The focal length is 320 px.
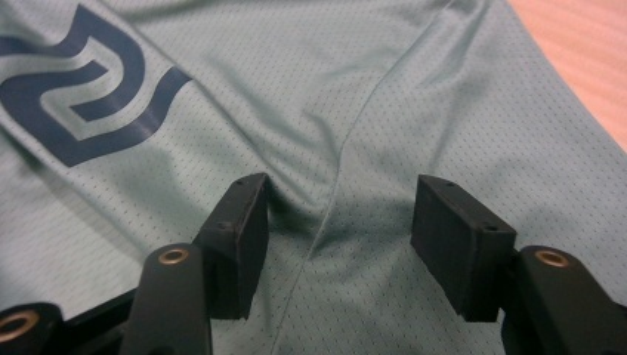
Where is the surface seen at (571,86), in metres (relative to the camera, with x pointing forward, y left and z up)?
(0.126, -0.103, 0.036)

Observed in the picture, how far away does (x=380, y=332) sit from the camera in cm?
8.9

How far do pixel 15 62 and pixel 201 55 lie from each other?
0.077 meters

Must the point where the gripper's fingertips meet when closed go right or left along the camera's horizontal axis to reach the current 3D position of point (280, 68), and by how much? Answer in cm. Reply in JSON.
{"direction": "left", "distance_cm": 2.2}

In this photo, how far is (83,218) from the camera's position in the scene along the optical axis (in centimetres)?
11.0

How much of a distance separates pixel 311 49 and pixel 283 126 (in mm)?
42

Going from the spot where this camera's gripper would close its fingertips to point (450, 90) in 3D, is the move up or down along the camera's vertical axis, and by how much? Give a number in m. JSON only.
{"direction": "up", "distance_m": 0.041}

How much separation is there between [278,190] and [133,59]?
9.2cm

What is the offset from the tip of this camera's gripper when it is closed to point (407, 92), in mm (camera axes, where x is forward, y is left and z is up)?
(6, -26, 40)

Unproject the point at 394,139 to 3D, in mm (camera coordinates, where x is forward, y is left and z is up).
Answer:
(111, -28, 13)

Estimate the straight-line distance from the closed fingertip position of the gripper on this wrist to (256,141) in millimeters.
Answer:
36

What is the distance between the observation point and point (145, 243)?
10.0 cm

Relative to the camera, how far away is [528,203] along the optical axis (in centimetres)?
10.0

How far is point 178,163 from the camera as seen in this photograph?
112 millimetres

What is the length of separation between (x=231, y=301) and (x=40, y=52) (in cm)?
14.8

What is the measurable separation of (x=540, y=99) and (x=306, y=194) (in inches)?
3.73

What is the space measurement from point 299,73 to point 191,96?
44 mm

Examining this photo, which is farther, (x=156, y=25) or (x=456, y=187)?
(x=156, y=25)

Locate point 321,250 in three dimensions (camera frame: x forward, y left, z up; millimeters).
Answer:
(97, -3, -22)

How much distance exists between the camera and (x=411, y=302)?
0.092 meters

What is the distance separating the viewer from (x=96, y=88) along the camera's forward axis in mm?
134

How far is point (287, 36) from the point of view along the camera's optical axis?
5.58 inches

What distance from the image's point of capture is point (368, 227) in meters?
0.098

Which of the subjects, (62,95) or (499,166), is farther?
(62,95)

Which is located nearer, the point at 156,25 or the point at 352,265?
the point at 352,265
